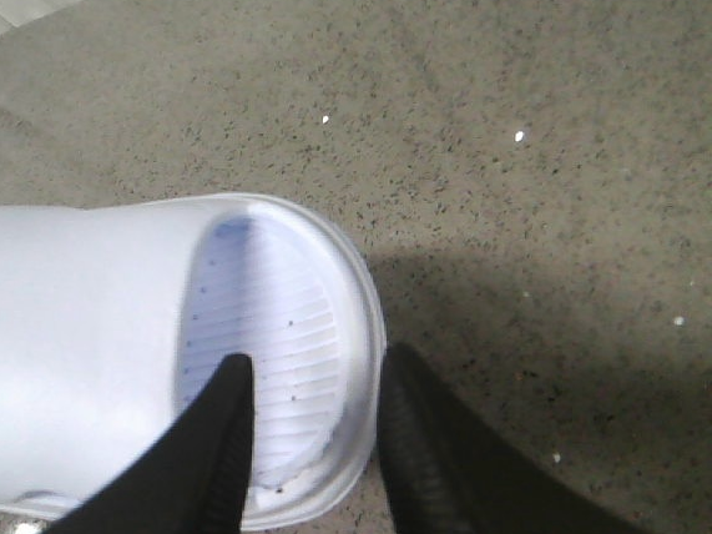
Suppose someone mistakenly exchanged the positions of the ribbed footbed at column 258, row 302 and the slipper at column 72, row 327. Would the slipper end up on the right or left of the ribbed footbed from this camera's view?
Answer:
Right.
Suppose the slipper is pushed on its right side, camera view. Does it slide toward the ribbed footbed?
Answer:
No.
